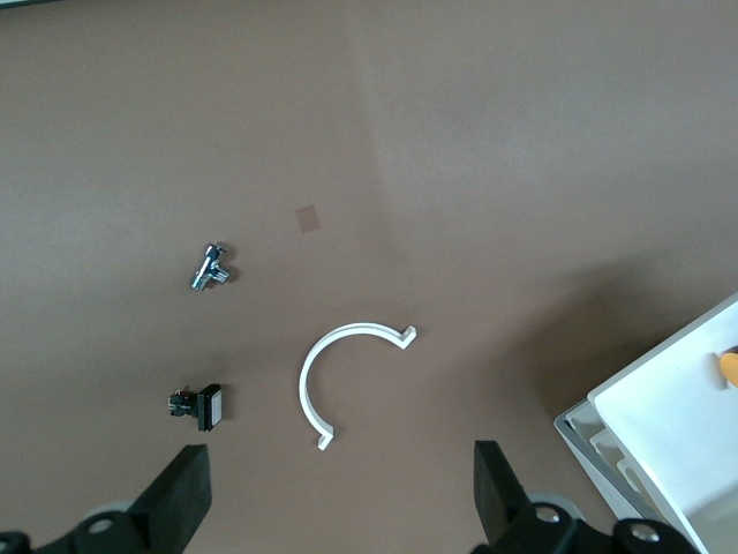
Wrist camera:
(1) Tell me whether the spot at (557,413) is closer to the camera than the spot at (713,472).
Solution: no
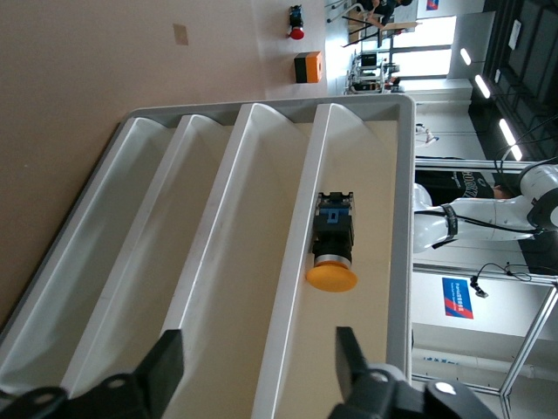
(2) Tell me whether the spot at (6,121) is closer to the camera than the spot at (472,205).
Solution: yes
